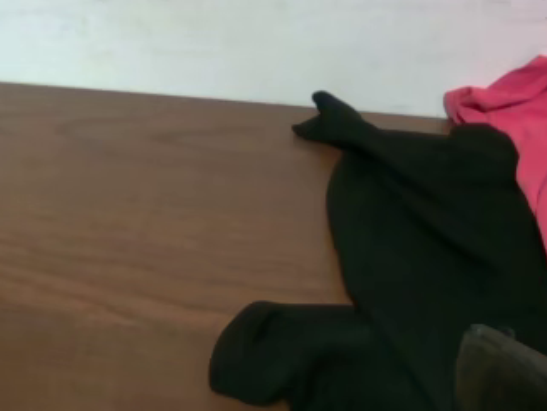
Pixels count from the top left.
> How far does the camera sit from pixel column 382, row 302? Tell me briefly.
Somewhere near 35.6 centimeters.
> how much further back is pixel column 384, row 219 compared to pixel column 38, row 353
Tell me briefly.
Around 13.6 centimeters deeper.
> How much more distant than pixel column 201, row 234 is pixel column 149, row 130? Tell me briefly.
13.3 centimeters more distance.
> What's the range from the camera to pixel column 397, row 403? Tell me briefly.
Its depth is about 29.3 centimeters.
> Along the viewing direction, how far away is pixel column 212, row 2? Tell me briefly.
About 56.1 centimeters.
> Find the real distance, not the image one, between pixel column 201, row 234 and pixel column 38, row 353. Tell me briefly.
roughly 15.0 centimeters
